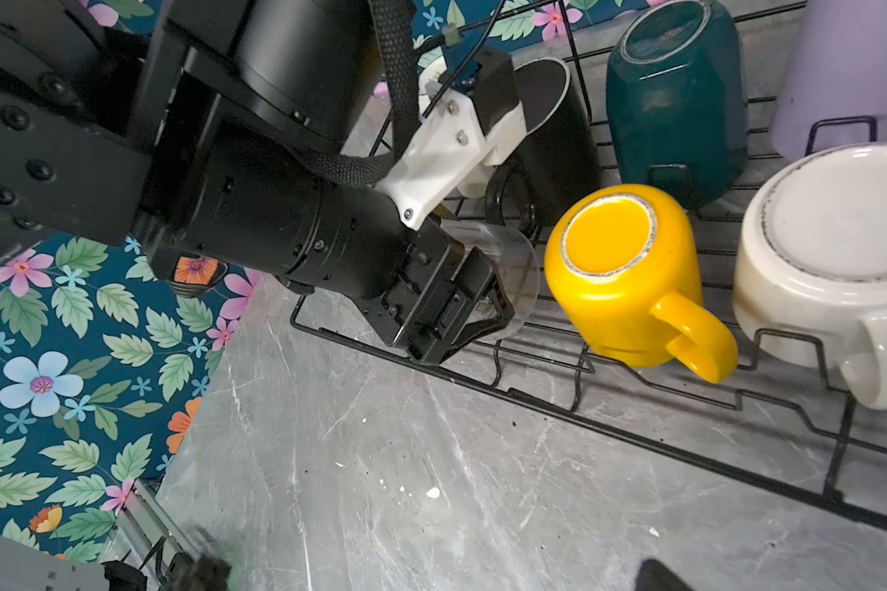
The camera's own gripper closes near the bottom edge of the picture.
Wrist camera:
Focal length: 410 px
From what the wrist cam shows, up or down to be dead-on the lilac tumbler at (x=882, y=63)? Direction: up.
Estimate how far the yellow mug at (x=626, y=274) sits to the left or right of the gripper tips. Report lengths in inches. 4.3 inches right to line up with the yellow mug at (x=626, y=274).
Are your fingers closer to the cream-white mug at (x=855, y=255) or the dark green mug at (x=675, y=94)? Closest is the cream-white mug.
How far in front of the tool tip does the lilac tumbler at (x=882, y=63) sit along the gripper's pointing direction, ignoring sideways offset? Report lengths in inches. Around 7.5 inches to go.
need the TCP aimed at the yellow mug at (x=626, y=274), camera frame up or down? Nudge it up.
